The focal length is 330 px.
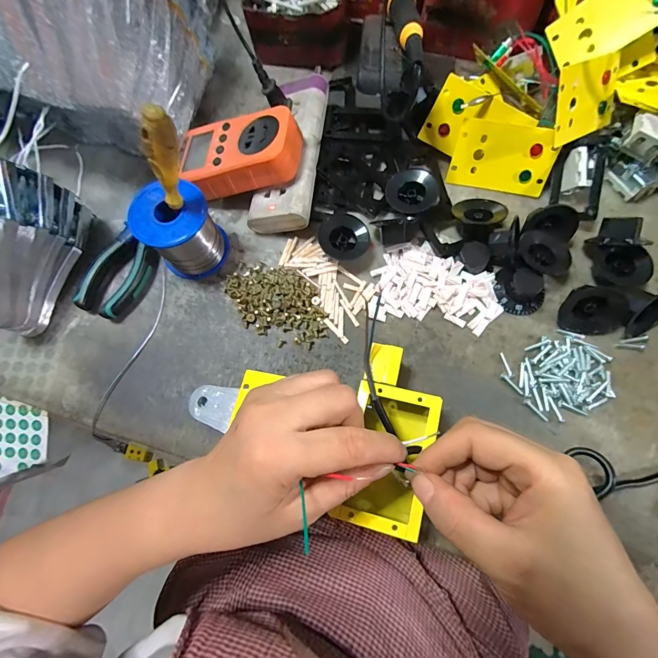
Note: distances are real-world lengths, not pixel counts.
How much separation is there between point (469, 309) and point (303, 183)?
0.636 ft

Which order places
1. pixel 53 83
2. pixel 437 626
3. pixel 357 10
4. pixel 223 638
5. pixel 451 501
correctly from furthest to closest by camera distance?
pixel 357 10 > pixel 437 626 > pixel 53 83 > pixel 223 638 > pixel 451 501

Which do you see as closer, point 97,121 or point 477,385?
point 477,385

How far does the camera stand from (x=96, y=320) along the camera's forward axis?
1.048 ft

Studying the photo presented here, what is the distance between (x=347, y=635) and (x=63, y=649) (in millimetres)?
212

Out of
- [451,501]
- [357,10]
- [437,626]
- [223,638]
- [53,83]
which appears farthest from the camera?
[357,10]

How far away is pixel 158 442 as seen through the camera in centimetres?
28.9

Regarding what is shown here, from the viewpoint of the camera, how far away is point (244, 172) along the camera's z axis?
30.1 centimetres

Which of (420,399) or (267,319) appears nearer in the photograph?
(420,399)

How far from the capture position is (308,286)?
0.319m

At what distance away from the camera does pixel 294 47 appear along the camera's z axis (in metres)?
0.382

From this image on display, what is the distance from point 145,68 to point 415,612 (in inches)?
22.76

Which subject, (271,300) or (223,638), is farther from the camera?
(271,300)

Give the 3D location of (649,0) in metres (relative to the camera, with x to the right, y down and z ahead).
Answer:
(0.272, -0.279, 0.284)

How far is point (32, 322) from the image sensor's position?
0.303m

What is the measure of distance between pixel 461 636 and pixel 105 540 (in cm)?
35.5

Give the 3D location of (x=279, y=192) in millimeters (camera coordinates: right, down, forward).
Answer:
(-47, -129, 317)

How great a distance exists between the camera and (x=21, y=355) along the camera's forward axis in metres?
0.309

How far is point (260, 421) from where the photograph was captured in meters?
0.170

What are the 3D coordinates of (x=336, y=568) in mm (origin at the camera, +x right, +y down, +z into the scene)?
(8, 243, 340)

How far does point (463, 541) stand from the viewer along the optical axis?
0.502 feet

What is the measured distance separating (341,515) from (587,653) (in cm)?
13.4

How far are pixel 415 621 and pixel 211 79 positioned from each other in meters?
0.627
